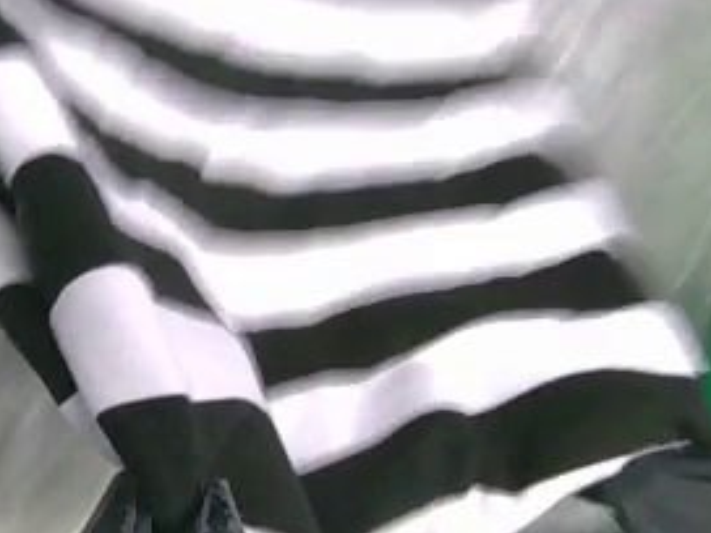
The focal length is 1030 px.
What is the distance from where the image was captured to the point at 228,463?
0.497 ft

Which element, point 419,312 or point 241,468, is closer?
point 241,468

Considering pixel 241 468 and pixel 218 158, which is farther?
pixel 218 158

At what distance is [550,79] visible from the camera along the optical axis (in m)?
0.404

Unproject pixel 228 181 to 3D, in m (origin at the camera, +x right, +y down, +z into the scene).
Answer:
(-0.031, -0.020, 0.247)

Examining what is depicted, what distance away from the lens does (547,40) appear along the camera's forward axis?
0.397 metres

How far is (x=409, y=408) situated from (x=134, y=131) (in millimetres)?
87

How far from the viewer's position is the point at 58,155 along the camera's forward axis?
158 millimetres

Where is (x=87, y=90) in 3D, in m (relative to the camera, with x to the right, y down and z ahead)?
(-0.059, -0.039, 0.226)

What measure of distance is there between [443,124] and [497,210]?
0.114ft

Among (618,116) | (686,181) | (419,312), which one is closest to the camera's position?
(419,312)

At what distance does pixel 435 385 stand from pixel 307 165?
72 mm

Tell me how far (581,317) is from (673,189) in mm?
256

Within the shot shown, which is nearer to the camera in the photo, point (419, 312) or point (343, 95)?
point (419, 312)

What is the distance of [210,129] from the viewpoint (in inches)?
9.93

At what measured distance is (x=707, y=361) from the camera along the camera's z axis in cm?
54.1

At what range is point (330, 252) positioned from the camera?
0.823 ft

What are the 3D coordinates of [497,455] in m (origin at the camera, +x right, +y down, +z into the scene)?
(0.030, 0.040, 0.218)

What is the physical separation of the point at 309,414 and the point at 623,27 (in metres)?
0.275

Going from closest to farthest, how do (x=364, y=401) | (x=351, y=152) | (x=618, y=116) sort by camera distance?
(x=364, y=401), (x=351, y=152), (x=618, y=116)

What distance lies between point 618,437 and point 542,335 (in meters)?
0.031

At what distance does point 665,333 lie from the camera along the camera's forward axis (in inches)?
9.73

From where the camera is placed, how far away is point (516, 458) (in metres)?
0.218
